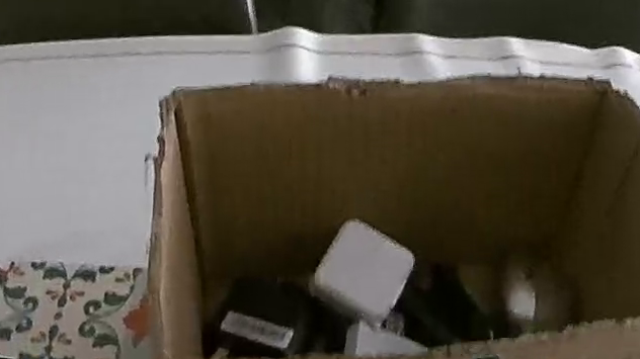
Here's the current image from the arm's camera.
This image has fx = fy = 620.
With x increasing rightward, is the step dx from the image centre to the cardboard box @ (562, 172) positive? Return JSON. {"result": "yes"}
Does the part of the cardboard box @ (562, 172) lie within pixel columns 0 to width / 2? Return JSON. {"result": "no"}
